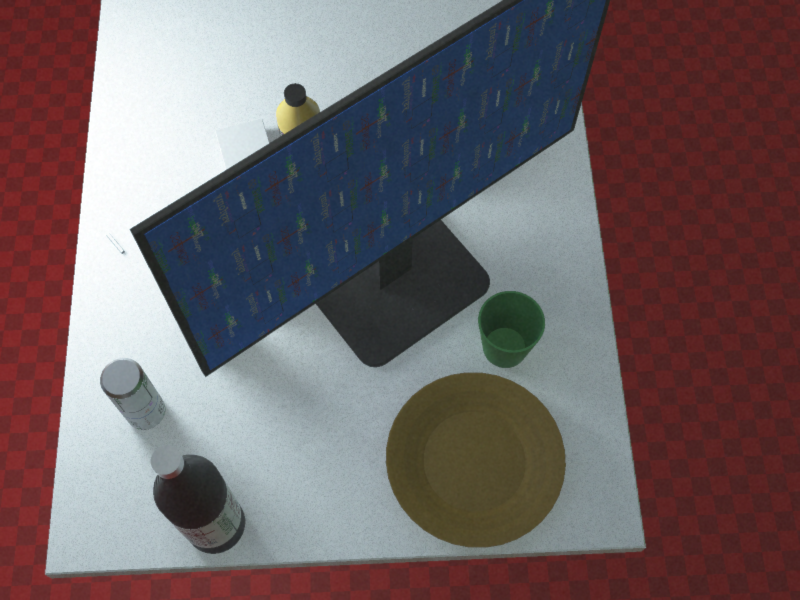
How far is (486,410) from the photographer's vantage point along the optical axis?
1.34 meters

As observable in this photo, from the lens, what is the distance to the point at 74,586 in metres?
2.13

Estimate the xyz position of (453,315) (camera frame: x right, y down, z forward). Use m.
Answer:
(0.074, 0.021, 1.393)

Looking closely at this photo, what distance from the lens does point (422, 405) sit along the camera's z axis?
1330mm

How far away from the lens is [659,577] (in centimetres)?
213.8

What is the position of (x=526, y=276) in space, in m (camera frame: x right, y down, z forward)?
(0.179, -0.033, 1.426)

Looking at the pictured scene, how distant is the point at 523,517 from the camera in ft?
4.17

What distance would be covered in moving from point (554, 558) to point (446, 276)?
3.214ft

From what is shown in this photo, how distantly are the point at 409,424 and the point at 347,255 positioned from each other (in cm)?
25.0

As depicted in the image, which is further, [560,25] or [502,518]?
[502,518]

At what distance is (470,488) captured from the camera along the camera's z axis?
4.252ft

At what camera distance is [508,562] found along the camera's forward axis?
2.15 meters

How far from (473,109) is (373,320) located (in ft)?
1.21

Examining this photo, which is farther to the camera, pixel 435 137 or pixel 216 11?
pixel 216 11

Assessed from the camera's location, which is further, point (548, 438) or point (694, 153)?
point (694, 153)

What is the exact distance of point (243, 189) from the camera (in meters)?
0.95

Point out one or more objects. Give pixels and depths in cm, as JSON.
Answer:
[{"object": "can", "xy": [132, 393], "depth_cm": 121.5}, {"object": "plate", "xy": [475, 460], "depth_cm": 131.1}]

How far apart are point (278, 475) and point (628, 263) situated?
1.38m
